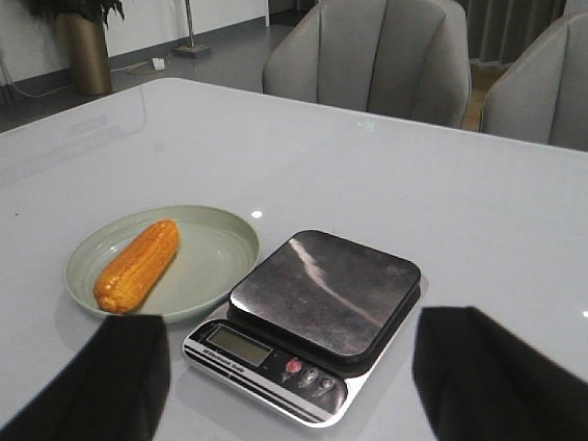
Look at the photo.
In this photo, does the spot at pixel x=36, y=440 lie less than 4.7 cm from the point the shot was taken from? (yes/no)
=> No.
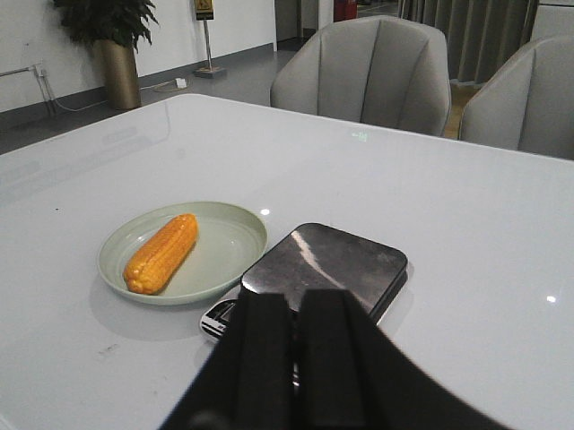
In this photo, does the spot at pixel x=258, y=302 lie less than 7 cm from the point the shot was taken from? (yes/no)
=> No.
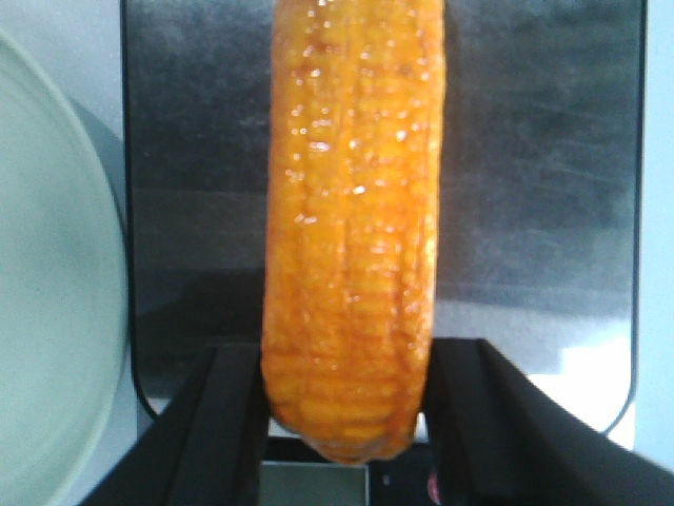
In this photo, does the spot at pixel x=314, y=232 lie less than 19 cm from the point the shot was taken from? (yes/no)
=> Yes.
